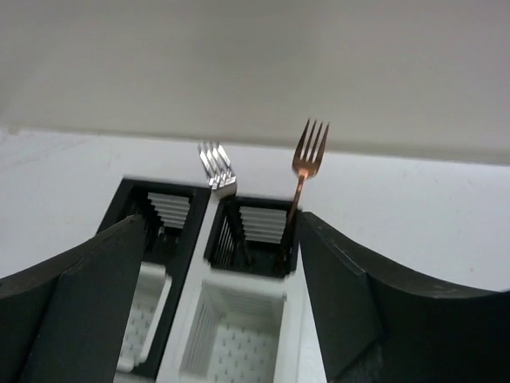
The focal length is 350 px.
Does the copper fork lie closer than 13 inches to the tips of the claw?
Answer:
yes
